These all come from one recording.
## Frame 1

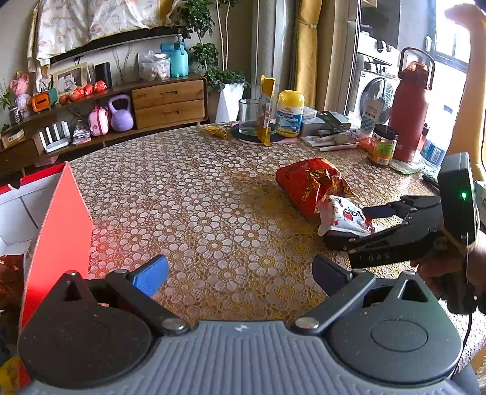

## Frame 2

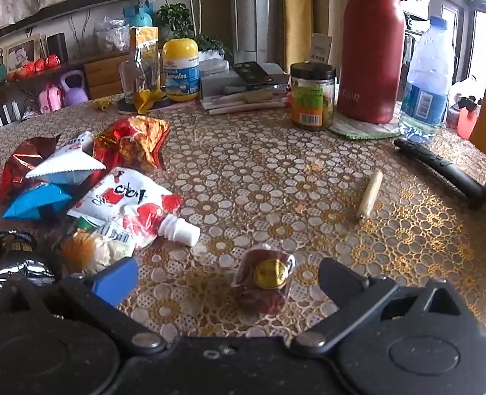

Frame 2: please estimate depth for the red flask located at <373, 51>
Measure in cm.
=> Maybe 32.9 cm.
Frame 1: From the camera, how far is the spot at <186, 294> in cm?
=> Maybe 21.4 cm.
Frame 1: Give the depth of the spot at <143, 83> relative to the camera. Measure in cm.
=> I'd estimate 127.9 cm.
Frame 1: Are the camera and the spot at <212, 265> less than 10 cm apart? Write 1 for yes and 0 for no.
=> 0
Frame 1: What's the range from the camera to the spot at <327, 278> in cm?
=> The depth is 10.8 cm.
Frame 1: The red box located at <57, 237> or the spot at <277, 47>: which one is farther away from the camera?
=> The spot at <277, 47> is the more distant one.
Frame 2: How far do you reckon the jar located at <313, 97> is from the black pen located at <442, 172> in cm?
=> I'd say 18.7 cm.
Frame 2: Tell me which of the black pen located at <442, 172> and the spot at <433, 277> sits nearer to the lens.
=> The spot at <433, 277> is the nearer one.
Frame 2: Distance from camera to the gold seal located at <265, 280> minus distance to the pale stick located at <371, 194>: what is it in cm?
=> Around -8.5 cm, I think.
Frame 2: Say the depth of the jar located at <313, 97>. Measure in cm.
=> The jar located at <313, 97> sits about 33.4 cm away.
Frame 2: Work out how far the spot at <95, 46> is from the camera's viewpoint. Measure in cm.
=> 143.9 cm from the camera.
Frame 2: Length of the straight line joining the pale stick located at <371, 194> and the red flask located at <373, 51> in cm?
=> Straight line: 23.7 cm.
